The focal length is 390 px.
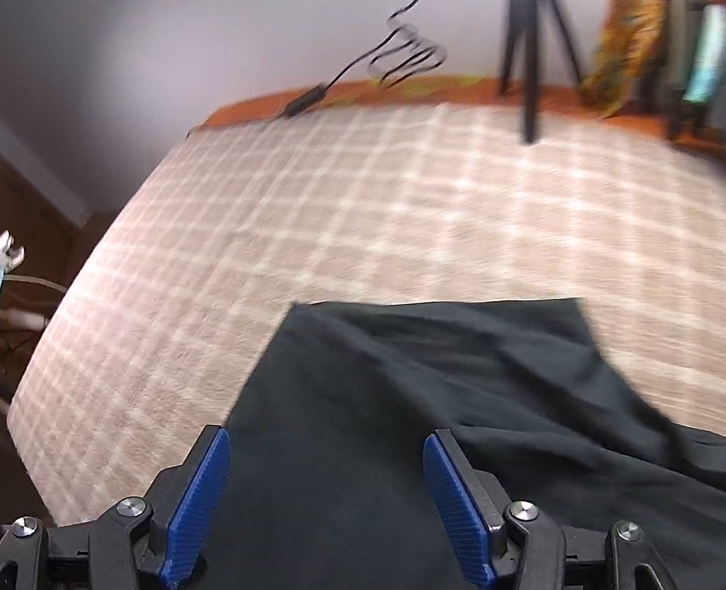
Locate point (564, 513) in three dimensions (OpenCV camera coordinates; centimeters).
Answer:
(9.9, 9.9, 14.3)

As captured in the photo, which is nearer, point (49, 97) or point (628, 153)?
point (628, 153)

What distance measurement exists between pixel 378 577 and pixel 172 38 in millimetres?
693

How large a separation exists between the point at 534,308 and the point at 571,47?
25.6 cm

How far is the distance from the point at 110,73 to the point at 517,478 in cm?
88.3

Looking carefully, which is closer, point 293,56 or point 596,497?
point 596,497

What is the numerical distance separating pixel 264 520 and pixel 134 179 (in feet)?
3.541

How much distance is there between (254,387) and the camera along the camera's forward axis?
0.758 feet

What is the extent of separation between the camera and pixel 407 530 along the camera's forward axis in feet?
0.541

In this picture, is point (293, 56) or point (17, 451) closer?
point (17, 451)

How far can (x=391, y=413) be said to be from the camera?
197mm

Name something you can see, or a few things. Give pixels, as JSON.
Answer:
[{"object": "tripod", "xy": [533, 14]}]

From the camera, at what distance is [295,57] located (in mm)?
438

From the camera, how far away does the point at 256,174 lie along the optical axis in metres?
0.381

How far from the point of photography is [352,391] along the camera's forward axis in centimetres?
20.9

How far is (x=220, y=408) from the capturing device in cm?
24.0

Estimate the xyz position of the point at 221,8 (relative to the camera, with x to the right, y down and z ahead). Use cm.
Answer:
(-17.3, -39.1, 38.6)

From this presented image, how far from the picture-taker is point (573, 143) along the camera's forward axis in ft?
0.921
